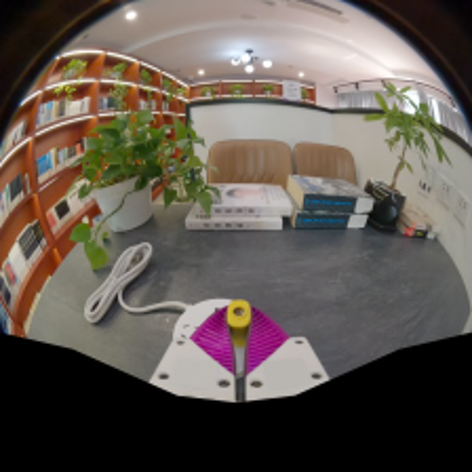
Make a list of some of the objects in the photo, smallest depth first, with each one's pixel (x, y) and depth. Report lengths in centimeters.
1. potted green leafy plant: [119, 165]; 28.7 cm
2. white book: [194, 220]; 40.2 cm
3. white book: [234, 199]; 42.2 cm
4. brown leather chair: [237, 161]; 84.2 cm
5. brown leather chair: [310, 159]; 89.0 cm
6. potted green leafy plant: [268, 89]; 352.5 cm
7. wooden bookshelf: [251, 89]; 356.1 cm
8. potted green leafy plant: [237, 91]; 361.4 cm
9. potted green leafy plant: [207, 91]; 362.7 cm

